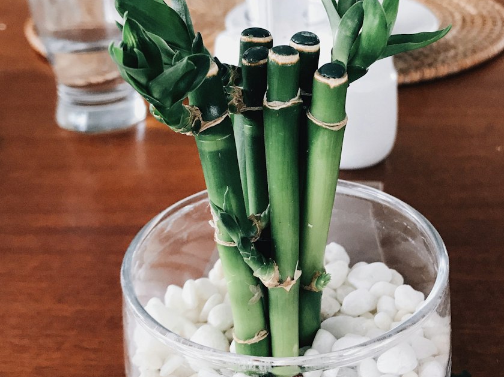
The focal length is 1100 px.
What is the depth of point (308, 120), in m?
0.359
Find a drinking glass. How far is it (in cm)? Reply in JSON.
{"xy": [82, 20], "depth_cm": 76.4}
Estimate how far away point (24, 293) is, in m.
0.531
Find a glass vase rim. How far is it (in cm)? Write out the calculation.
Pixel: (298, 361)
Endpoints: (135, 311), (448, 280)
Span in pixels = √((448 - 135)² + (311 - 280)²) = 315 px
Physical span ≈ 10.0 cm
Depth = focal length · physical span / span in pixels = 1100 · 10.0 / 315 = 34.9 cm
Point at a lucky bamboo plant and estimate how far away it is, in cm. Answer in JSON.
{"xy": [262, 139], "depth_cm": 37.2}
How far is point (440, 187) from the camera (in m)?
0.632
